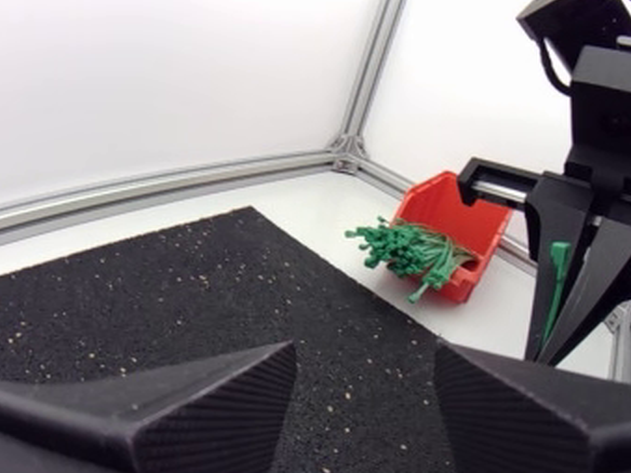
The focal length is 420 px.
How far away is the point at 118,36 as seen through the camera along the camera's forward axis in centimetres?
47.5

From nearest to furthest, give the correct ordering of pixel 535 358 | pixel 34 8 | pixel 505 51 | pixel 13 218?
pixel 535 358 < pixel 34 8 < pixel 13 218 < pixel 505 51

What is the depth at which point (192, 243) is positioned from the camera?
1.760 feet

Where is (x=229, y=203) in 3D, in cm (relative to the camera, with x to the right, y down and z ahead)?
(-14.1, -5.3, 68.4)

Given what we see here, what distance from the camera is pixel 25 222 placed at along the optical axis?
0.462 metres

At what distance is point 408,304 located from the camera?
55.2cm

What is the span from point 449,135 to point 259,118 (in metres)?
0.385

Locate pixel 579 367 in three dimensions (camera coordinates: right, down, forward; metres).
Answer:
(0.376, 0.192, 0.500)

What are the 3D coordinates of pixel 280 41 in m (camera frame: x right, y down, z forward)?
(-0.069, -0.344, 0.693)

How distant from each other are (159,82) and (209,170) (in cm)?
17.5

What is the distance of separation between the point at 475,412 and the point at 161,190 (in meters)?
0.629

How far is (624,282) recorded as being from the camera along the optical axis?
0.154 metres

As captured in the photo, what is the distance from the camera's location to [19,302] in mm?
357

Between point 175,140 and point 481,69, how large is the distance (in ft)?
1.920

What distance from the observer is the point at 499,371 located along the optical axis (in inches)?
2.35

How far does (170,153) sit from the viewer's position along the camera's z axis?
25.54 inches

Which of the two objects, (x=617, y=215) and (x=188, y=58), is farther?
(x=188, y=58)

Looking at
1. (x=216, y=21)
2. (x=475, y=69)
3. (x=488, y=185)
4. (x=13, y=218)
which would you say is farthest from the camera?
(x=475, y=69)

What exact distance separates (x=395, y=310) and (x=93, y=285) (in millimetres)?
360

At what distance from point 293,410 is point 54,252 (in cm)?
35.3

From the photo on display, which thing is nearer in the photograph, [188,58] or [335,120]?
[188,58]

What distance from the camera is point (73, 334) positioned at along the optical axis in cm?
35.1

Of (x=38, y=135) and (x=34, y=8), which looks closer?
(x=34, y=8)
